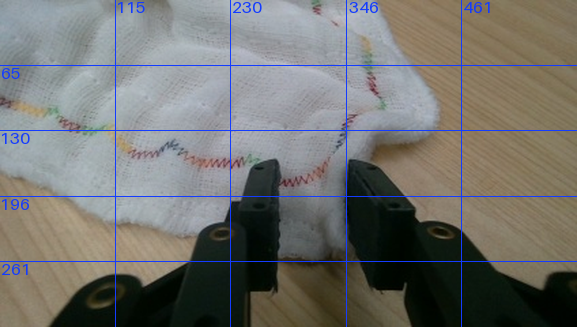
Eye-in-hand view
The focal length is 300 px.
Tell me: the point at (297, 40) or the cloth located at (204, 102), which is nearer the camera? cloth located at (204, 102)
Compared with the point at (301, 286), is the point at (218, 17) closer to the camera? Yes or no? No.
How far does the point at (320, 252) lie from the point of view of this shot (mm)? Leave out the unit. 95
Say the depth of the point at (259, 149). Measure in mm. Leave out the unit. 105
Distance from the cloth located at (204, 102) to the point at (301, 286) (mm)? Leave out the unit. 76
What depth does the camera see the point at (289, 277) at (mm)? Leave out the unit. 104
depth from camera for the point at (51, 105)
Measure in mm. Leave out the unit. 121
